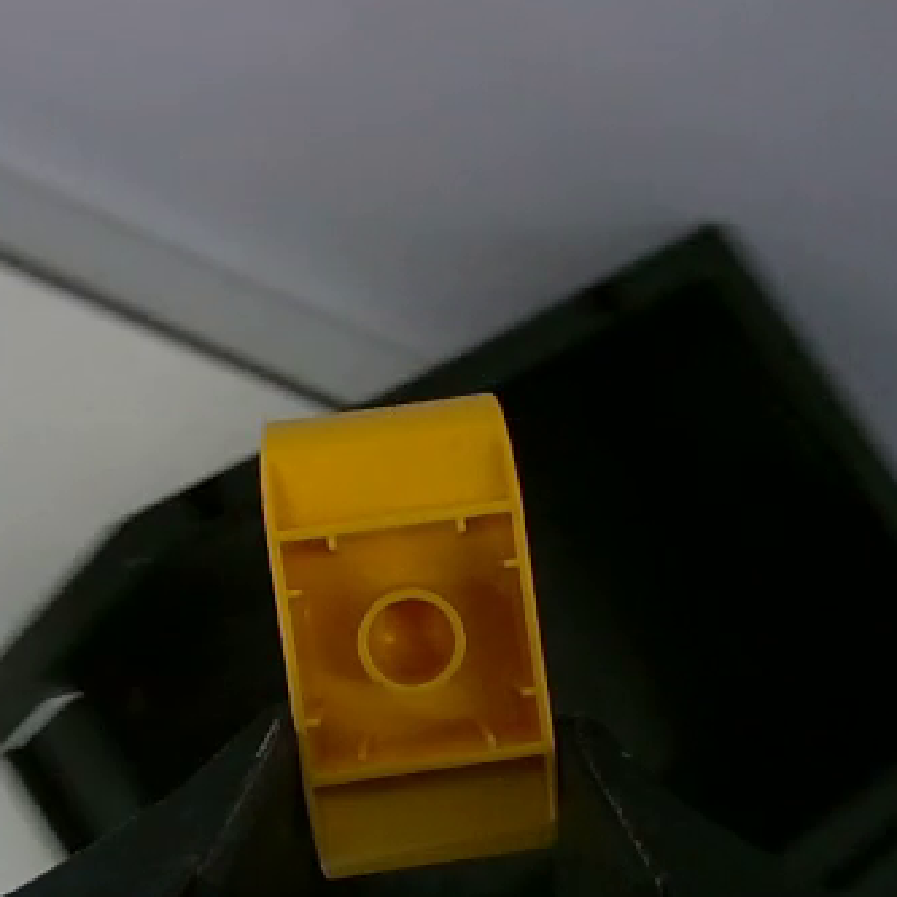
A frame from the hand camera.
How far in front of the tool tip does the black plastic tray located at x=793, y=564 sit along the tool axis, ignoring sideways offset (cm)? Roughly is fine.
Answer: Roughly 8 cm.
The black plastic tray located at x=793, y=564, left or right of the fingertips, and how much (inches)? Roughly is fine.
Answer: 3 in to the right.
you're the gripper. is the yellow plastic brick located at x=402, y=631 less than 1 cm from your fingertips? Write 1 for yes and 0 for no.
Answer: 0
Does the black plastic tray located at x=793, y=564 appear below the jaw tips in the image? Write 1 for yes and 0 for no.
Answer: 0.
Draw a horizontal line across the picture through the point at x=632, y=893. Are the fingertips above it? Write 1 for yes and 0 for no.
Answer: 1.
